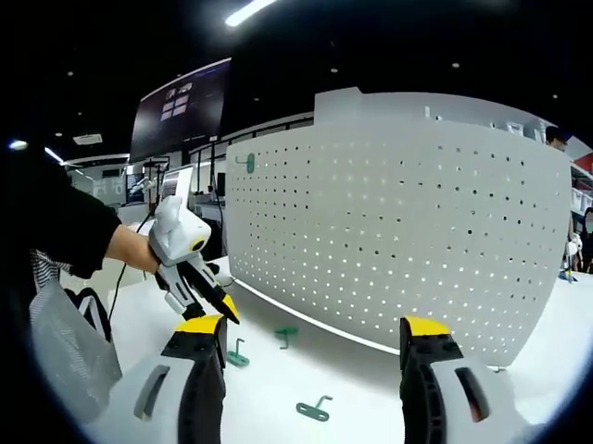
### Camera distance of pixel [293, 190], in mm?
344 millimeters.

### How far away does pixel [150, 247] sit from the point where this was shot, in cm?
20.5 centimeters.

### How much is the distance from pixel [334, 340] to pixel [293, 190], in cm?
28.6 centimeters.

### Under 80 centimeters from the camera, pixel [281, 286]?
Yes.

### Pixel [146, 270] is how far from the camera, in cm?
20.0 centimeters.

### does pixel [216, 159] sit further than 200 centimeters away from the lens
Yes.

